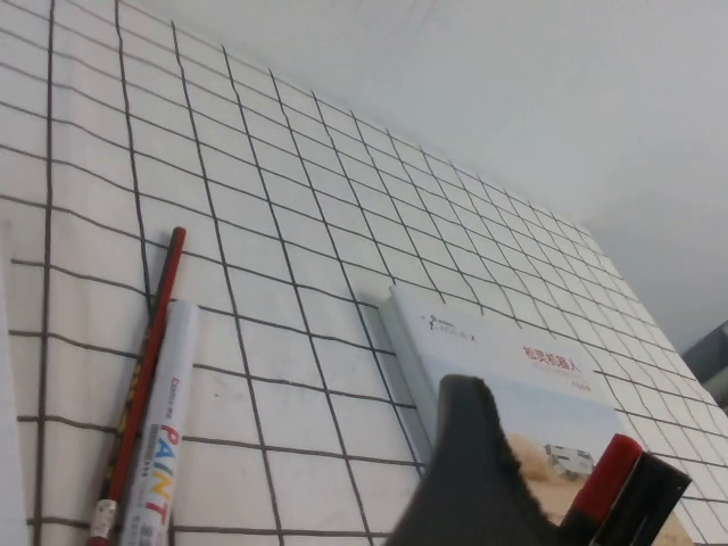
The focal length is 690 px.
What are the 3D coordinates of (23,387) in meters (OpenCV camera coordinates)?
(-0.120, 0.038, 0.250)

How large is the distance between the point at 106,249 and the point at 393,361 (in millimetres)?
175

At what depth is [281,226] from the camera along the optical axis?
44.5 cm

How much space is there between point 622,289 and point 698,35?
0.29m

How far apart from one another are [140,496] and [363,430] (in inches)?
5.46

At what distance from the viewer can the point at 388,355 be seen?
41.3 centimetres

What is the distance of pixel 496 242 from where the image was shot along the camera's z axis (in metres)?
0.67

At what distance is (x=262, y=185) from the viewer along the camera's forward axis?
1.530ft

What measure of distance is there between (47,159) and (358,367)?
19.5cm

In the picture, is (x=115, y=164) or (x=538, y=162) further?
(x=538, y=162)

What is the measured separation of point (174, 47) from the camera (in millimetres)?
534

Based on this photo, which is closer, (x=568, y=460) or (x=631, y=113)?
(x=568, y=460)

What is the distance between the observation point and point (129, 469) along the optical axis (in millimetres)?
248

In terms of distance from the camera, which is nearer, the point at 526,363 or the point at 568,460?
the point at 568,460

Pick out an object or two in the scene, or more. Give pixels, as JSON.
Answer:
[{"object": "black cap", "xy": [651, 493]}, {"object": "red cap", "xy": [605, 471]}]

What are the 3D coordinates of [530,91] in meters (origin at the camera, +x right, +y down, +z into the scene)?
(0.185, -0.204, 0.742)

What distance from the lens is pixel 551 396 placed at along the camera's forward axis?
1.544 feet

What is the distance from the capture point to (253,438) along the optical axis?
30.1 cm
